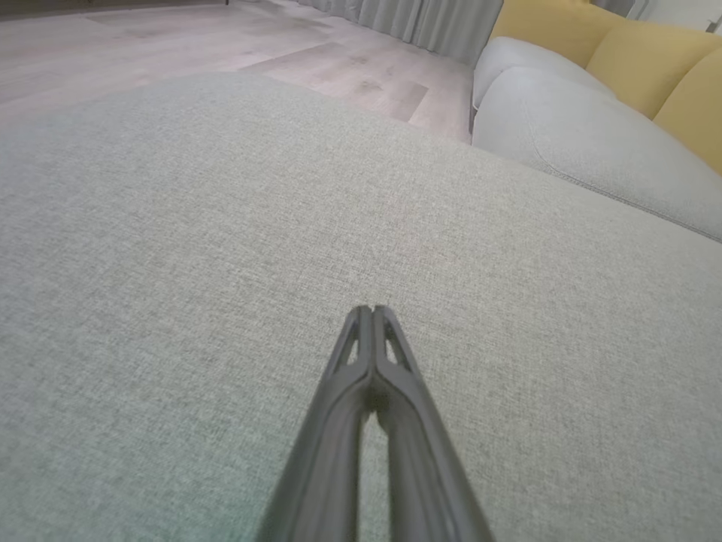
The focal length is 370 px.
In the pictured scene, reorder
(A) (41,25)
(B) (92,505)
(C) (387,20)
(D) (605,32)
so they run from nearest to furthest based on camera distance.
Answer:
(B) (92,505) → (A) (41,25) → (D) (605,32) → (C) (387,20)

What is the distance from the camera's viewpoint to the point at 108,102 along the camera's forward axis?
276mm

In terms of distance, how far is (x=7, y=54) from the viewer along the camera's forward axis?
111.5 cm

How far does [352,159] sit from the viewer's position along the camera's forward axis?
11.18 inches

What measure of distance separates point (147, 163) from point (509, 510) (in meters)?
0.254

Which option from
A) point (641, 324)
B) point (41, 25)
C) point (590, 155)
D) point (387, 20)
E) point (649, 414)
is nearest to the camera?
point (649, 414)

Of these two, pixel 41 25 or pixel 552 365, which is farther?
pixel 41 25

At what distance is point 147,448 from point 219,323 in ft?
0.171

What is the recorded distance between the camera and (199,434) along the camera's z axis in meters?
0.123

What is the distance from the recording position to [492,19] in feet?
9.631

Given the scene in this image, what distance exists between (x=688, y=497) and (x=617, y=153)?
0.658m

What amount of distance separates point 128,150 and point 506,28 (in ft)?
9.022

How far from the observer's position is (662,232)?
33.8 cm

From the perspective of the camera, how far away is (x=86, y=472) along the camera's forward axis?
109 mm

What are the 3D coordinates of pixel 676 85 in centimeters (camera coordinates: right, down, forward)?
(115.1, -68.0, 130.0)

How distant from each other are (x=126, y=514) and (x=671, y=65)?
193.6 centimetres

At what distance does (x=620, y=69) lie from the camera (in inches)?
68.65

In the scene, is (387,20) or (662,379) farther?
(387,20)

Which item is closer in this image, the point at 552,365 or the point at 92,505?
the point at 92,505

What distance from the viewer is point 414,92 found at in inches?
78.25

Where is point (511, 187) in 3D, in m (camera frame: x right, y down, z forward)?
(0.130, -0.072, 0.319)

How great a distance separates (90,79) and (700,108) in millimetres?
1876

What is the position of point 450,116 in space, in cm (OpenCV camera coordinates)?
(44.5, -76.3, 184.3)
